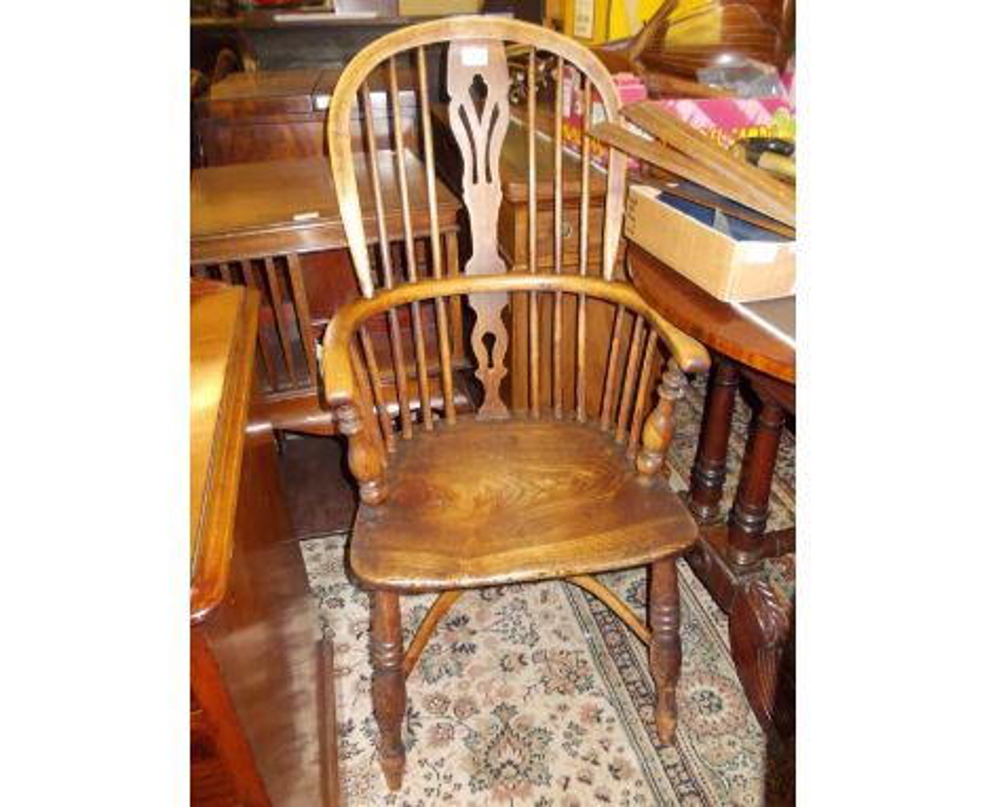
**Question:** distance the pierced centre splat seen at (484, 197) and the cardboard box seen at (712, 246)
Round it.
**Answer:** Roughly 0.4 m.

**Question:** Where along the depth axis is the pierced centre splat, counting from the camera? Round it.
**Answer:** Approximately 1.5 m.

**Question:** what depth is the cardboard box seen at (712, 246) at
Round it.
**Answer:** 1.3 m.

